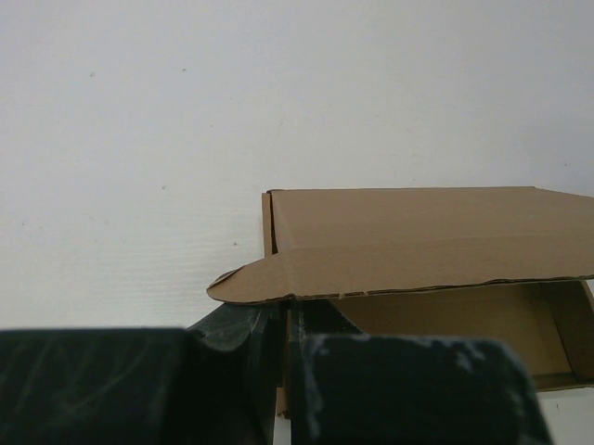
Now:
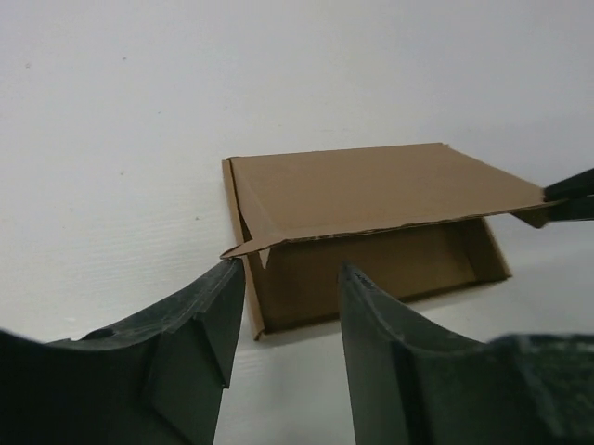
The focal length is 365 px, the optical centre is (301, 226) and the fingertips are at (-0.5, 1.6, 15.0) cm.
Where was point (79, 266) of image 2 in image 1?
[104, 284]
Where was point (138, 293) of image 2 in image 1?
[160, 321]
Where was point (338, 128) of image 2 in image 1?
[404, 153]
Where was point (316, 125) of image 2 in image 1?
[379, 148]
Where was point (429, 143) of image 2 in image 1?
[515, 186]
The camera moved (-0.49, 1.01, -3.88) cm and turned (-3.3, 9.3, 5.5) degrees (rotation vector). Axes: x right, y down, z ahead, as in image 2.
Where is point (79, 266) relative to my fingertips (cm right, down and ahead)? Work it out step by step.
Match in image 1: (104, 284)
Lens distortion: small
Without the rotation = (104, 284) rotated by (3.3, -9.3, -5.5) degrees = (28, 291)
Parallax in x = 28 - 79 = -51 px
Pixels from centre = 28 - 301 = -273 px
Depth = (focal length · move right - pixels from centre · move ahead) / parallax = (365 · (-0.49) - (-273) · (-3.88)) / (-51) = (-178.85 - 1059.24) / (-51) = -1238.09 / (-51) = 24.3 cm
Right of the camera ≈ -15.0 cm
Down from the camera ≈ 2.7 cm
Offset = (right, down, depth) - fingertips = (-15.0, 2.7, 24.3) - (-0.5, 1.6, 15.0) = (-14.5, 1.1, 9.3) cm
Between the fingers? no
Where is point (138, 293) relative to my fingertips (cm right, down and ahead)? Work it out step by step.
Match in image 1: (160, 321)
Lens distortion: small
Without the rotation = (160, 321) rotated by (3.3, -9.3, -5.5) degrees = (99, 322)
Parallax in x = 99 - 138 = -39 px
Pixels from centre = 99 - 301 = -202 px
Depth = (focal length · move right - pixels from centre · move ahead) / parallax = (365 · (-0.49) - (-202) · (-3.88)) / (-39) = (-178.85 - 783.76) / (-39) = -962.61 / (-39) = 24.7 cm
Right of the camera = (x - centre x) · depth / focal length = (138 - 301) · 24.7 / 365 = -11.0 cm
Down from the camera = (y - centre y) · depth / focal length = (293 - 226) · 24.7 / 365 = 4.5 cm
Offset = (right, down, depth) - fingertips = (-11.0, 4.5, 24.7) - (-0.5, 1.6, 15.0) = (-10.5, 2.9, 9.7) cm
Between the fingers? no
